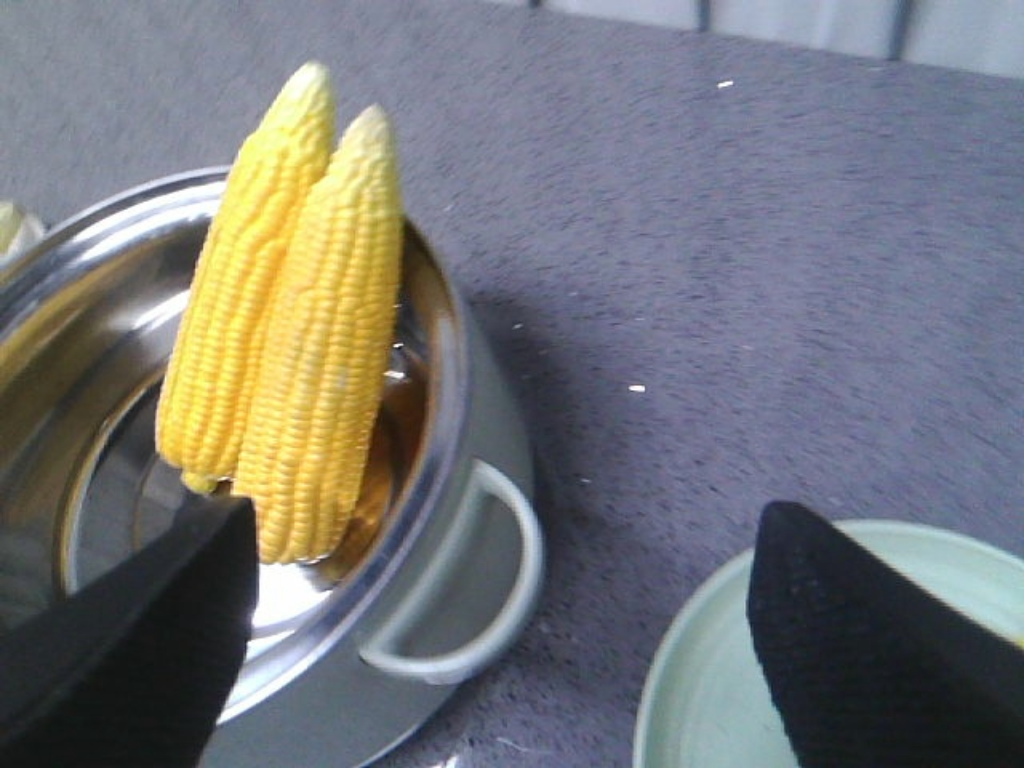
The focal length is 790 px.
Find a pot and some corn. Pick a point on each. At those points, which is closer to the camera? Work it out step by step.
Pot: at (368, 636), depth ≈ 24.2 cm
Corn: at (215, 359), depth ≈ 32.1 cm
Depths: 24.2 < 32.1
Answer: pot
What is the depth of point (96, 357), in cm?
37.1
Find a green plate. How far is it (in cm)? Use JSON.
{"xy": [709, 716], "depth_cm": 31.7}
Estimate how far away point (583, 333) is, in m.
0.439
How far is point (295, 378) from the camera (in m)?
0.293
